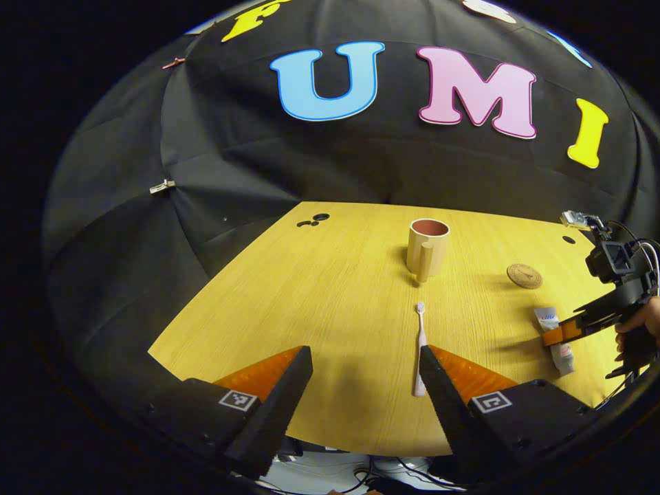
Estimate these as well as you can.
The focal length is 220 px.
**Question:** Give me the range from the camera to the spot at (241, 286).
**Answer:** 420 mm, roughly.

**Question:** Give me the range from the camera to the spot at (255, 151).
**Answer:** 632 mm, roughly.

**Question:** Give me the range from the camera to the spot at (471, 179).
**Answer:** 526 mm, roughly.

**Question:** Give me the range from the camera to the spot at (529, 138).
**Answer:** 348 mm, roughly.

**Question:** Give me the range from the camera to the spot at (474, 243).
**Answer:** 469 mm, roughly.

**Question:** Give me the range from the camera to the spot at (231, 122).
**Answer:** 569 mm, roughly.

